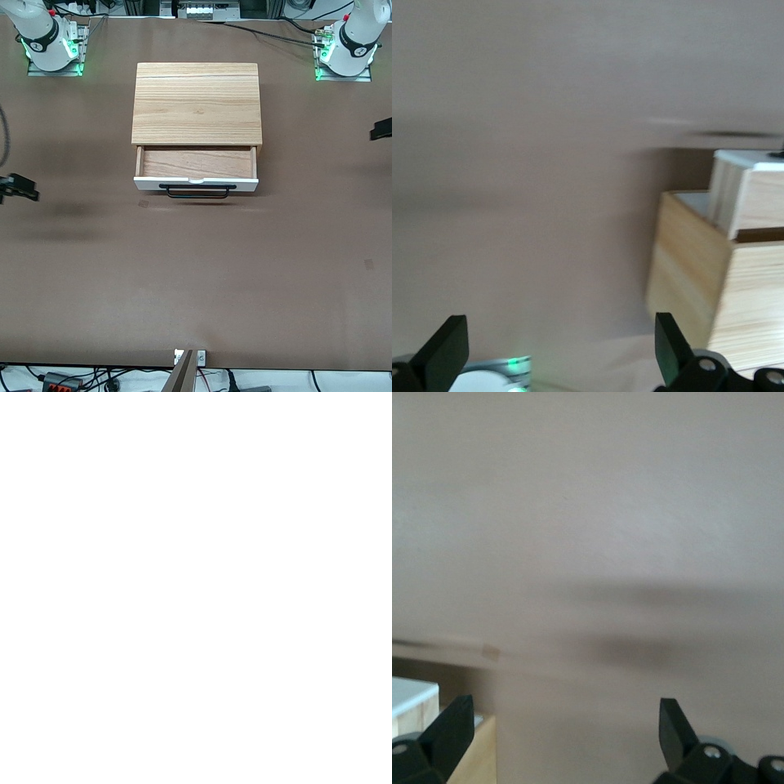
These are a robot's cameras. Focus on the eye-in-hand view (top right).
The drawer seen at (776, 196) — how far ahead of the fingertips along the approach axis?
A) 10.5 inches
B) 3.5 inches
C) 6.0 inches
A)
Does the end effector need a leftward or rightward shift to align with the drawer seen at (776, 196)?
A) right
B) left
A)
